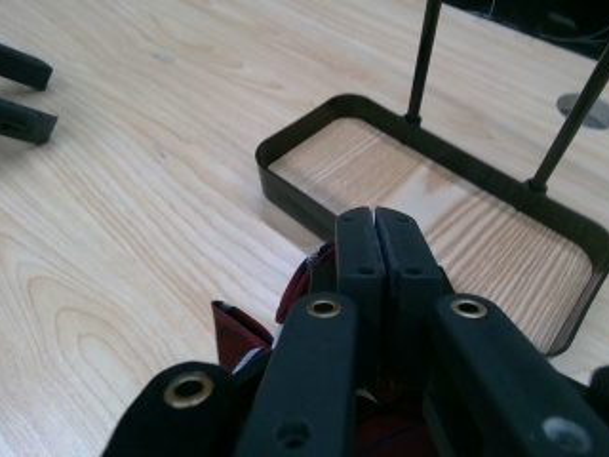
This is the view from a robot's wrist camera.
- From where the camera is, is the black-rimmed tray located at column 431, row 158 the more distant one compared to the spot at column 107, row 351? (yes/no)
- Yes.
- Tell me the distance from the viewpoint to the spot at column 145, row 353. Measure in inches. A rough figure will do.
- Roughly 8 inches.
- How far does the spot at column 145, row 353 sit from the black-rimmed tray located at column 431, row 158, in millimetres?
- My estimate is 208 millimetres.
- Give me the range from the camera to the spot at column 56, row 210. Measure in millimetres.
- Looks like 272 millimetres.
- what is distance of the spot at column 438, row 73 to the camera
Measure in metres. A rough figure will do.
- Looks like 0.36 metres.
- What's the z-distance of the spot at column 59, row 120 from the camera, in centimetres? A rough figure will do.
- The depth is 33 centimetres.
